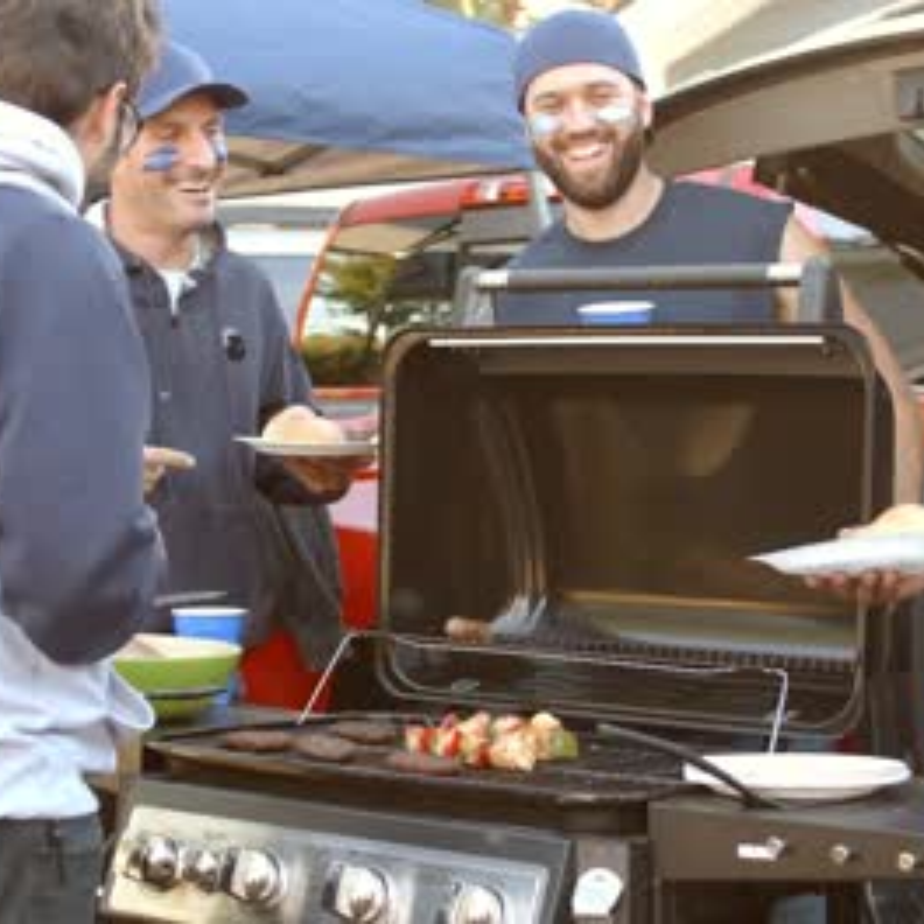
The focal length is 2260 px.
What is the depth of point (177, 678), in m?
3.305
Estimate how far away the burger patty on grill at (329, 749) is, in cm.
304.6
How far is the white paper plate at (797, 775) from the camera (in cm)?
271.9
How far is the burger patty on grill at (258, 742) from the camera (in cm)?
311.8
